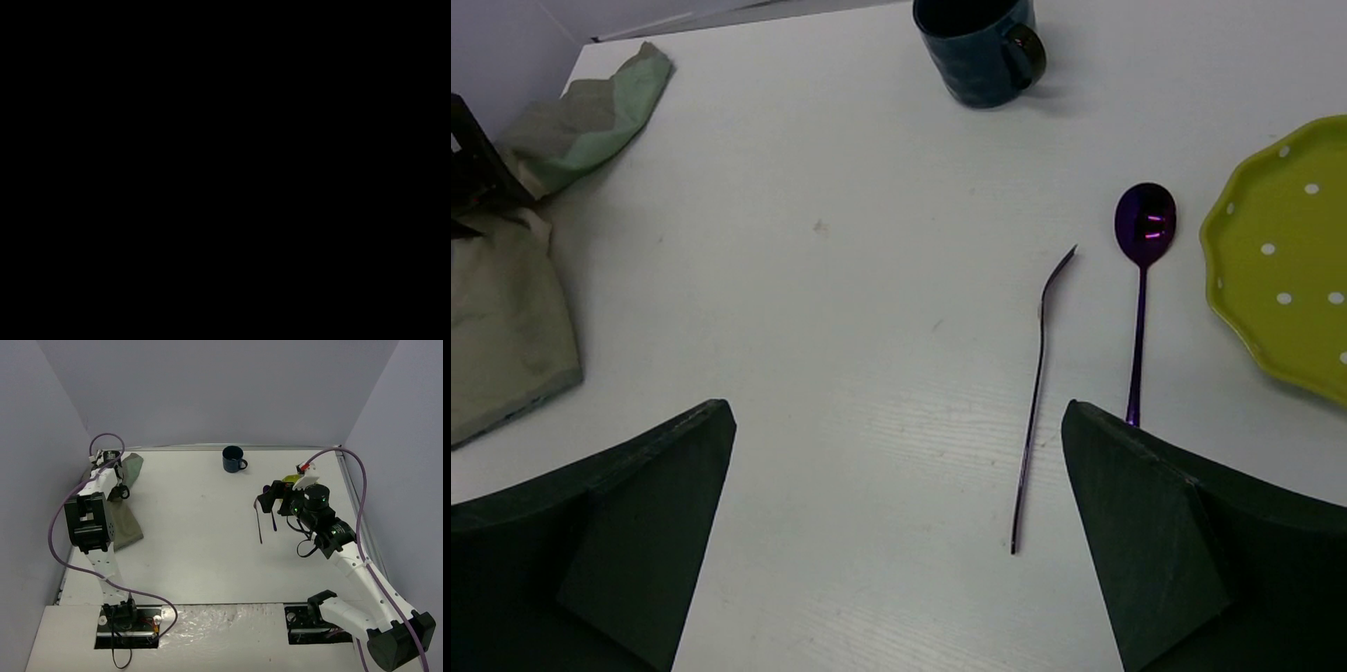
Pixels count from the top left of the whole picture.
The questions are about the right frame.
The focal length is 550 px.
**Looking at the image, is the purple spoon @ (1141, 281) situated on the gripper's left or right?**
Hmm, right.

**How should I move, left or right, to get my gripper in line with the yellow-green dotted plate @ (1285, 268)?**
Right, judging by the image.

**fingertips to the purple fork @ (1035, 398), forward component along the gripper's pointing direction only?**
The purple fork @ (1035, 398) is 5.2 in ahead.

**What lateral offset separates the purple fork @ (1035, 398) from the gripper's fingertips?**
That's 3.8 in right.

